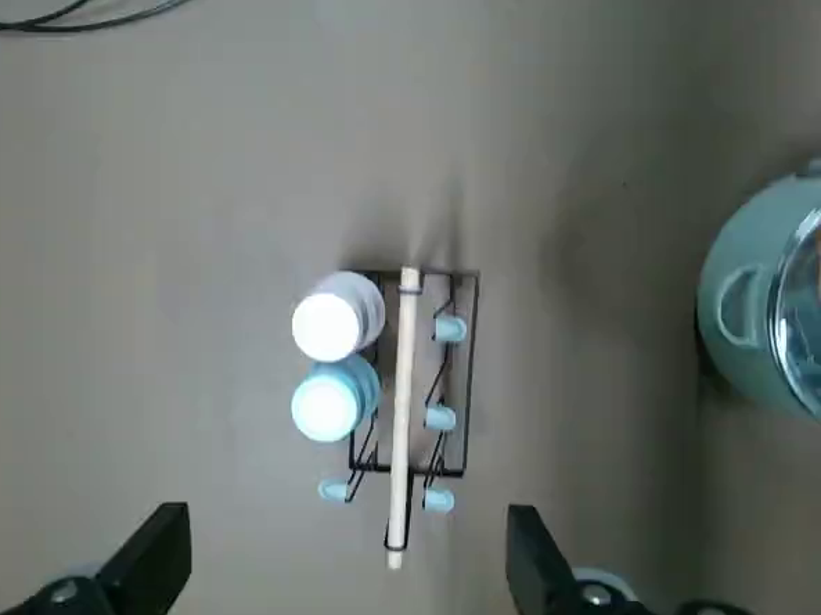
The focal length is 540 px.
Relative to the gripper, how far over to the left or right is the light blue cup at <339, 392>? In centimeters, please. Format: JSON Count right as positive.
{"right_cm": -3}
